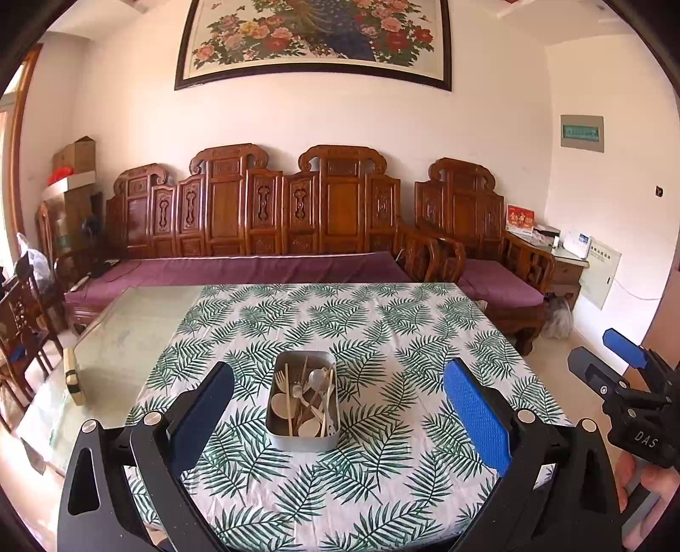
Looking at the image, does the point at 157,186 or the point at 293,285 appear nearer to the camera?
the point at 293,285

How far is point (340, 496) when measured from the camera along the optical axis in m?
0.31

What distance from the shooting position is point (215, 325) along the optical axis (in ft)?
2.23

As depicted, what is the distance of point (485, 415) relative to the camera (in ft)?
0.25

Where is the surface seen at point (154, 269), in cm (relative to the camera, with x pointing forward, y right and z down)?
(126.9, -109.6, -11.7)

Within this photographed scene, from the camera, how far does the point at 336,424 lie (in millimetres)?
430

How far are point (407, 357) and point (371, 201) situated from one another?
1124 mm

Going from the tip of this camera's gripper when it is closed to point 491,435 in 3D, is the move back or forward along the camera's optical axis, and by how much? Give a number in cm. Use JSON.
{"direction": "back", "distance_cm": 6.3}

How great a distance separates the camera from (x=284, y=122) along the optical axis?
131.7 centimetres

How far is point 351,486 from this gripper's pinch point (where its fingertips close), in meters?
0.34

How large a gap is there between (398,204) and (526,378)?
124.5 cm

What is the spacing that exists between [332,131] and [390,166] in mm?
417

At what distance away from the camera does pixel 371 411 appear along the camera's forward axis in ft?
1.53

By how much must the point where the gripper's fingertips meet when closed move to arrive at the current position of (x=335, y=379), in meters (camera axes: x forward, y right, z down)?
(0.385, -0.009, 0.152)

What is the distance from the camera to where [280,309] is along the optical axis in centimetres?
77.8

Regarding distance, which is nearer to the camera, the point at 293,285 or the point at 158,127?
the point at 293,285

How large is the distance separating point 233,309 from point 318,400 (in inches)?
17.22

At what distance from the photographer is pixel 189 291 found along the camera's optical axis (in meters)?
0.84

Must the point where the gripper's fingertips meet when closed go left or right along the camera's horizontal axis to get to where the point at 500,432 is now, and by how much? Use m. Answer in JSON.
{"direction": "right", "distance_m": 0.053}

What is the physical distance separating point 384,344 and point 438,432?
0.924 feet

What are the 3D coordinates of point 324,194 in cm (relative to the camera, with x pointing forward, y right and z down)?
(146.5, -8.6, -55.7)

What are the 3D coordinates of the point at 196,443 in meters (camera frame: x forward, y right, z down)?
(0.071, -0.051, 0.055)

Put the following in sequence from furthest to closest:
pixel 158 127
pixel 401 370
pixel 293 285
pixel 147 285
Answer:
1. pixel 158 127
2. pixel 147 285
3. pixel 293 285
4. pixel 401 370

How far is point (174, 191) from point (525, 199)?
253.2cm

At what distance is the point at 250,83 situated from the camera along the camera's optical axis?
116.8 centimetres

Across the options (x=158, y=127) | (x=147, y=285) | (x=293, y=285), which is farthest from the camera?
(x=158, y=127)

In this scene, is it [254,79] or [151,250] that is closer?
[254,79]
